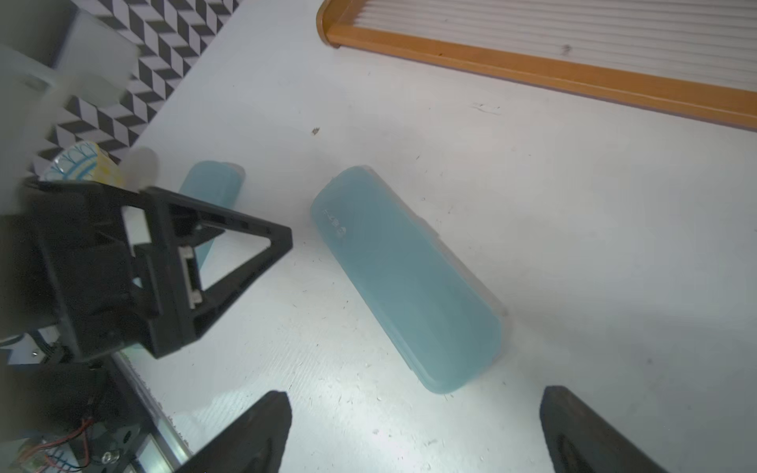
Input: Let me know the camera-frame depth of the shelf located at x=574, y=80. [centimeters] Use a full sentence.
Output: The shelf located at x=574, y=80 is at a depth of 22.1 centimeters.
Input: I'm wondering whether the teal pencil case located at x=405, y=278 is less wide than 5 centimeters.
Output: No.
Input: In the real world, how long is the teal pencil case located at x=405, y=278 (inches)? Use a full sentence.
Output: Lengthwise, the teal pencil case located at x=405, y=278 comes in at around 8.7 inches.
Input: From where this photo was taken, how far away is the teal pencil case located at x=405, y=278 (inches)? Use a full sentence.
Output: The camera is separated from the teal pencil case located at x=405, y=278 by 9.2 inches.
